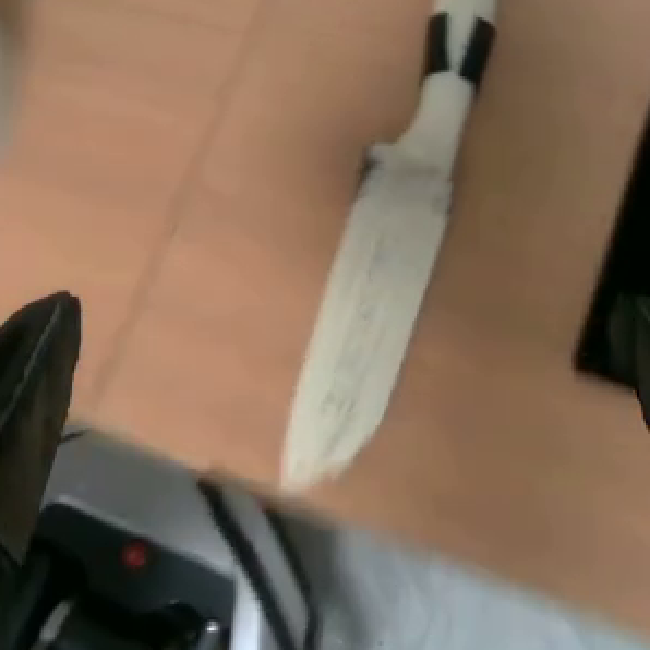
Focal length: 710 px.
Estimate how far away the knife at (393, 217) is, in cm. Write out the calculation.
Real size ≈ 4.3 cm
Edges: (353, 204), (444, 234)
Size in pixels = √((444 − 353)² + (234 − 204)²) = 96 px
Distance = focal length × real size / size in pixels = 710 × 4.3 / 96 = 31.8 cm
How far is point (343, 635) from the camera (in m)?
1.02
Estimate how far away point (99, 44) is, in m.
0.36
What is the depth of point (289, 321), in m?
0.32
